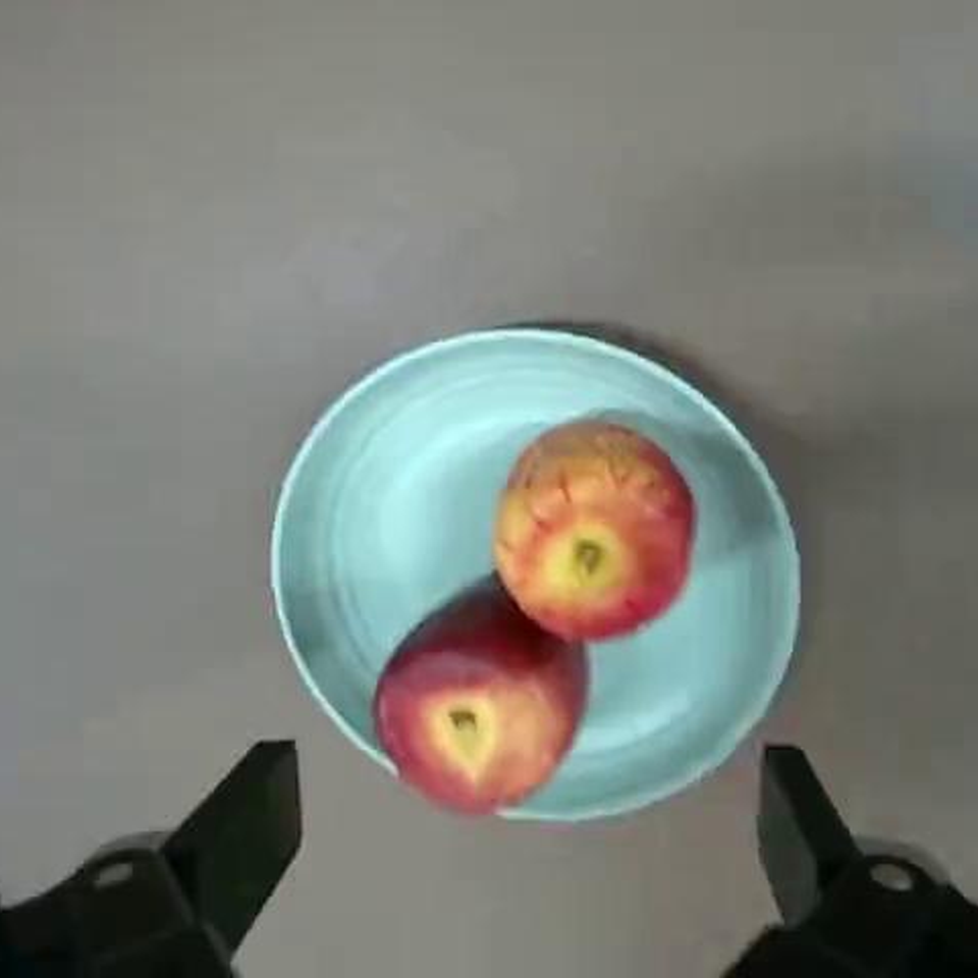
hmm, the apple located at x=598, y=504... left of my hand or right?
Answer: Confirmed: right.
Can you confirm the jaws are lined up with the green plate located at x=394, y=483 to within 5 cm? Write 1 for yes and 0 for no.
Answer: 0
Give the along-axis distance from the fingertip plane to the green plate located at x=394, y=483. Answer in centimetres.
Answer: I'd say 15.8 cm.
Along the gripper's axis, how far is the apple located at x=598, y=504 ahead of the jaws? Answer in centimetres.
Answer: 9.4 cm more.
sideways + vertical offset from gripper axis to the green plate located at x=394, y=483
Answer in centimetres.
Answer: You'd move 6.5 cm to the left and 3.7 cm up.
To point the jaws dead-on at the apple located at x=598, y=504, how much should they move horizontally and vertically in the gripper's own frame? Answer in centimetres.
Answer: Aligning the claw with the apple located at x=598, y=504 in the gripper's frame takes 1.3 cm to the right and 3.8 cm up.
